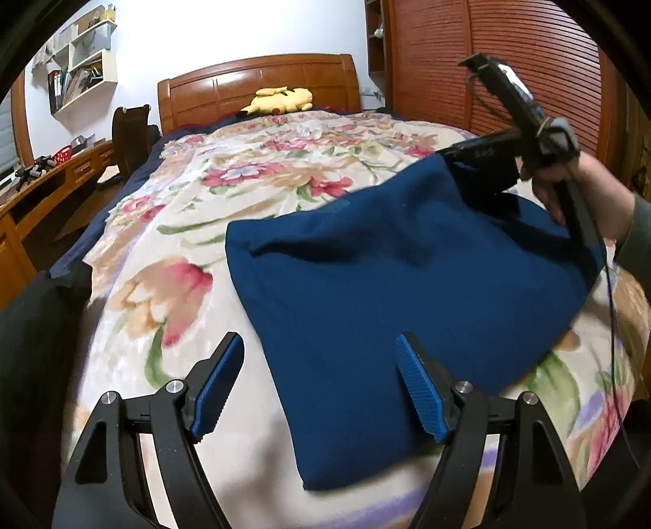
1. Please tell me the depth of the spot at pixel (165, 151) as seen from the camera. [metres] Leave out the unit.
1.03
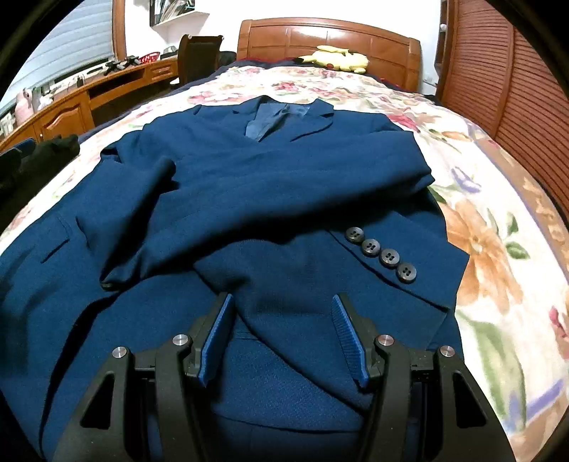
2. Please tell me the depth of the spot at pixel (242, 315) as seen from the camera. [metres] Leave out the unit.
0.11
